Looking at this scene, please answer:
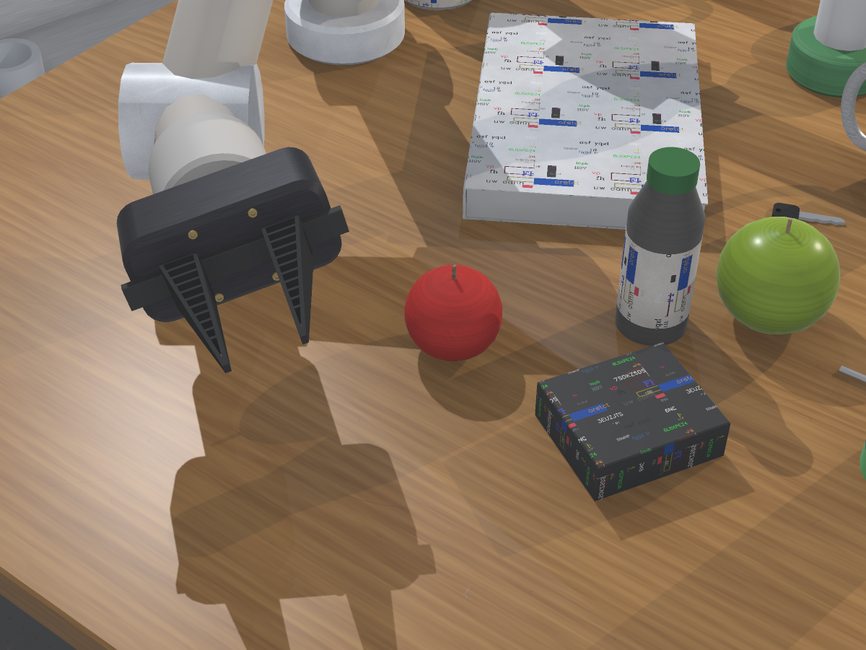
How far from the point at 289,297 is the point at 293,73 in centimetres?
46.7

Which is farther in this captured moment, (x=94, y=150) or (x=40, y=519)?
(x=94, y=150)

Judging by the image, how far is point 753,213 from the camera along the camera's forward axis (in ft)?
3.133

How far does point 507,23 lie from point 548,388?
0.427m

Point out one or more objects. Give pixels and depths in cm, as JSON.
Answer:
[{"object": "key", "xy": [803, 215], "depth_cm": 94.8}, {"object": "bottle", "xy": [661, 250], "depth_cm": 80.0}]

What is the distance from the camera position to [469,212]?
0.948 m

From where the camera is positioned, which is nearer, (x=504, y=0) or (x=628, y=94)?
(x=628, y=94)

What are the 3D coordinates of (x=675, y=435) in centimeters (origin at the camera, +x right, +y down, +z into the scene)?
(13.7, 6.2, 75.5)

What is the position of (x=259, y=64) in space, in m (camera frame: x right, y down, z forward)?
(-0.144, -0.215, 1.105)

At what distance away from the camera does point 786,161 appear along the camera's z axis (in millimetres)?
1002

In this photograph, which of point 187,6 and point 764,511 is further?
point 187,6

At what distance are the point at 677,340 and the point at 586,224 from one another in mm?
129

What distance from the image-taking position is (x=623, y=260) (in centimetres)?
83.0

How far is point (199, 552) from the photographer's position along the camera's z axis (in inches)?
28.72

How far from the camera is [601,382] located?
78.6cm

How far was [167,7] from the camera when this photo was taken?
1175 mm

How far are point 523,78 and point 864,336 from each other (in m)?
0.338

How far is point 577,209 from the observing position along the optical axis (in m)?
0.936
